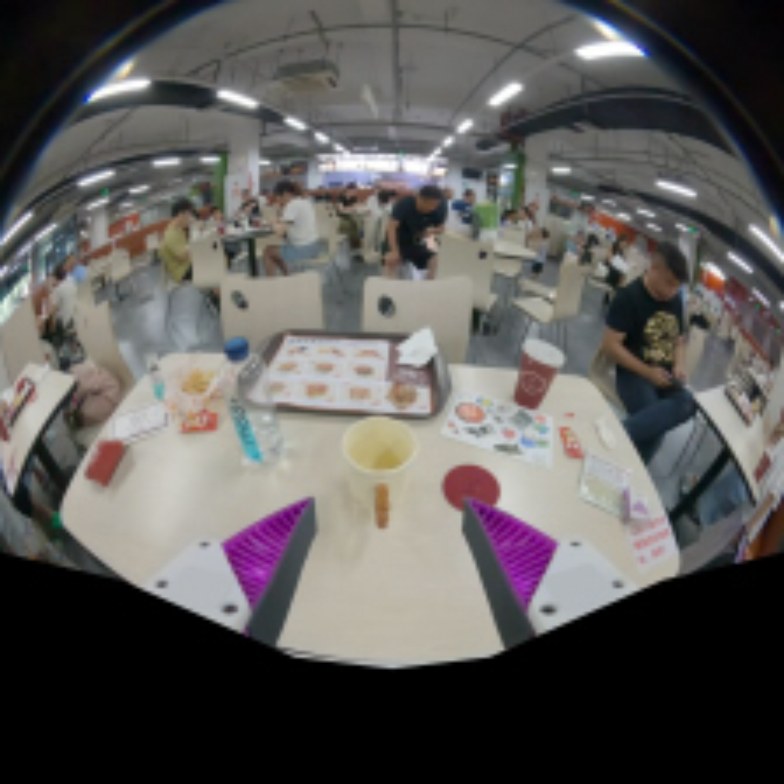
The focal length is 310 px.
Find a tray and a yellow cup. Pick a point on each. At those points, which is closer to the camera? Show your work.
Tray: pixel (435, 372), depth ≈ 62.5 cm
Yellow cup: pixel (379, 453), depth ≈ 42.5 cm
Comparison: 42.5 < 62.5
Closer to the camera: yellow cup
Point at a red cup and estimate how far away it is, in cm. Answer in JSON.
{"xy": [540, 362], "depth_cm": 51.8}
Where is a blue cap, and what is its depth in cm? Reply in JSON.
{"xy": [239, 348], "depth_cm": 32.3}
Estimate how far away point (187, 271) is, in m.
2.119
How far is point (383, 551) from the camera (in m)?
0.349
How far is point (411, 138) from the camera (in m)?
5.110
